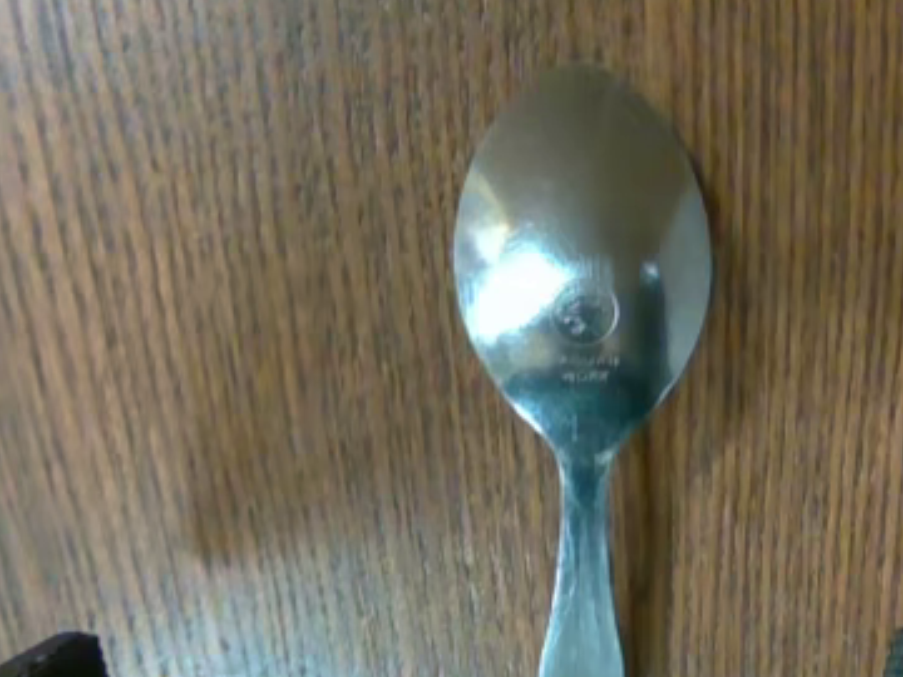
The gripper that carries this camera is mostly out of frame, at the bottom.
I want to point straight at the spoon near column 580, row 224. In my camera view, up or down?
up
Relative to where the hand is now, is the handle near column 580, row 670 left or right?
right
